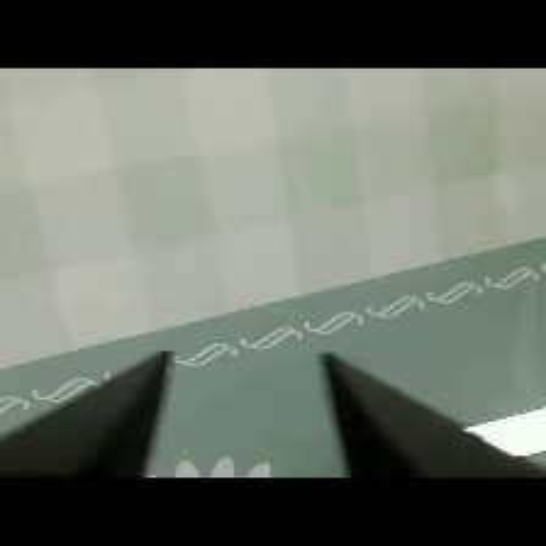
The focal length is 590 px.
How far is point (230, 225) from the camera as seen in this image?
286 mm

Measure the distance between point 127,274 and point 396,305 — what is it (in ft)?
0.469

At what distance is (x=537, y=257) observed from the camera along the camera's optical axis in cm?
33.0

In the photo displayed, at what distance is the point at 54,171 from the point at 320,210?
127 millimetres

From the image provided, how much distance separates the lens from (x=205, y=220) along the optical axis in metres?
0.283

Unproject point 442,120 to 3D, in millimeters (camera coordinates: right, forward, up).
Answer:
(95, 294, 82)

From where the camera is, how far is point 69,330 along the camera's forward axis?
11.07 inches

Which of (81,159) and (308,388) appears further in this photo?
(308,388)

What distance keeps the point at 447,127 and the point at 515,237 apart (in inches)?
3.00

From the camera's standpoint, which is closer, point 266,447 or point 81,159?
point 81,159

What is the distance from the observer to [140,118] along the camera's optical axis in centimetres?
26.4

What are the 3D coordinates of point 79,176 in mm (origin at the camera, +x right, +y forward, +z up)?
(-79, 265, 48)

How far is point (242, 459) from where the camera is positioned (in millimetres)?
315

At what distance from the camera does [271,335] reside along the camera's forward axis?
30.6 centimetres

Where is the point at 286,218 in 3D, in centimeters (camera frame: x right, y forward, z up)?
(1.6, 29.1, 3.2)

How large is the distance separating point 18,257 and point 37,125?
6.0 centimetres

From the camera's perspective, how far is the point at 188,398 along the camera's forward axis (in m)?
0.303

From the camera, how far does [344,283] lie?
1.011 feet

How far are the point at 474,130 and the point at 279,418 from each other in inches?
7.14

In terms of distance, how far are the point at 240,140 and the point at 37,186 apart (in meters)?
0.094
